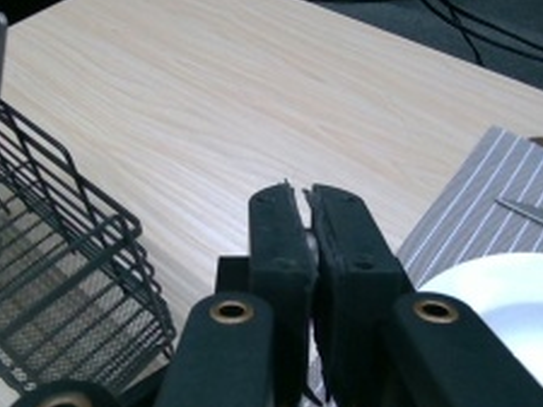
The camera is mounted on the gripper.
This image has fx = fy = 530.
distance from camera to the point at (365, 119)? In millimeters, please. 468 mm
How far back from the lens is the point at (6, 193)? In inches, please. 16.3 in
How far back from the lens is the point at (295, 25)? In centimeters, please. 57.4 cm
